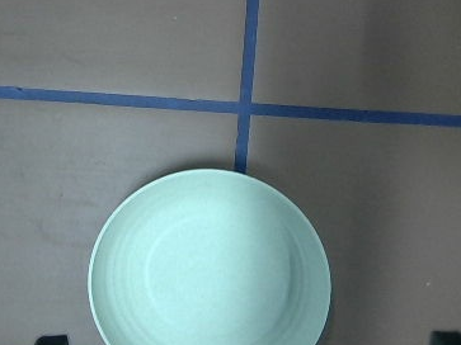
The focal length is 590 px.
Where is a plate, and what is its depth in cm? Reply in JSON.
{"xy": [212, 284], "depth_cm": 50.5}
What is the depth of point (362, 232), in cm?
49.5
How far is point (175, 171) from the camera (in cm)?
49.8
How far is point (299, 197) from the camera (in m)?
0.49
